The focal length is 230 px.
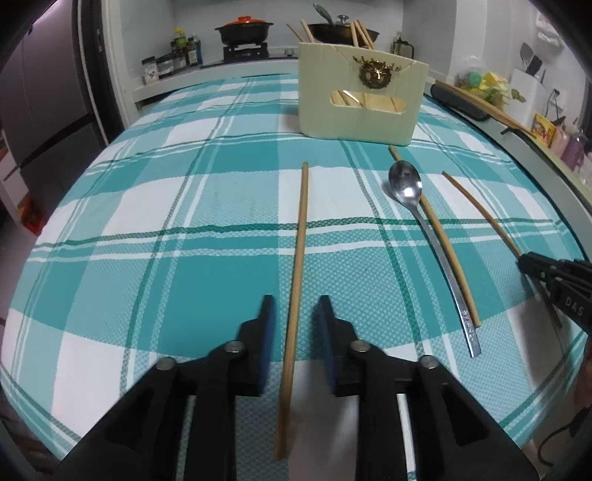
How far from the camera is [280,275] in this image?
0.457ft

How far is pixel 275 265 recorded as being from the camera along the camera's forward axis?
14.4 cm

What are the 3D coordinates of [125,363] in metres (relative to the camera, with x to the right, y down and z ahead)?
(-0.101, 0.071, 0.095)

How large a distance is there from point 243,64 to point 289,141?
549mm

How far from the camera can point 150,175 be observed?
219 mm

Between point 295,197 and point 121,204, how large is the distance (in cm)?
18.5

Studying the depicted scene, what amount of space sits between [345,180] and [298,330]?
14.5 centimetres

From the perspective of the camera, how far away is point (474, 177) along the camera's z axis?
23.0 centimetres

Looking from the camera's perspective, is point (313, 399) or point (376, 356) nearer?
point (376, 356)

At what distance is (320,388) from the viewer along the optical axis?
3.79 inches

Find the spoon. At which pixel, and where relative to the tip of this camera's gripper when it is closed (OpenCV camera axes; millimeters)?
(407, 185), offset (99, -87, 47)

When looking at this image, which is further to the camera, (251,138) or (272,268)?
(251,138)

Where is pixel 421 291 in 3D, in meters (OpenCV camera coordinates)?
(0.083, 0.030, 0.130)

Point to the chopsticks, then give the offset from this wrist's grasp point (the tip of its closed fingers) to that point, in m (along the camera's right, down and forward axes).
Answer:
(298, 259), offset (0.003, -0.026, 0.014)

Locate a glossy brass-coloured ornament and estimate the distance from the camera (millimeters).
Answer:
(376, 74), 186 millimeters

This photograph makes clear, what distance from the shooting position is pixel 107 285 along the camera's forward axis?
0.422 ft

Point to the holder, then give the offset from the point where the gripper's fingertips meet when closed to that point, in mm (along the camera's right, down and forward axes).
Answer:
(359, 100), offset (77, -204, 91)

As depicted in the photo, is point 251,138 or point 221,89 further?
point 221,89

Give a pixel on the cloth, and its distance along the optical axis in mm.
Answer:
(184, 222), 169 mm

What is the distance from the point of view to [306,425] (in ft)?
0.273

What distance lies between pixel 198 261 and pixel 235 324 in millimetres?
53

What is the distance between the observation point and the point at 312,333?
11.6cm
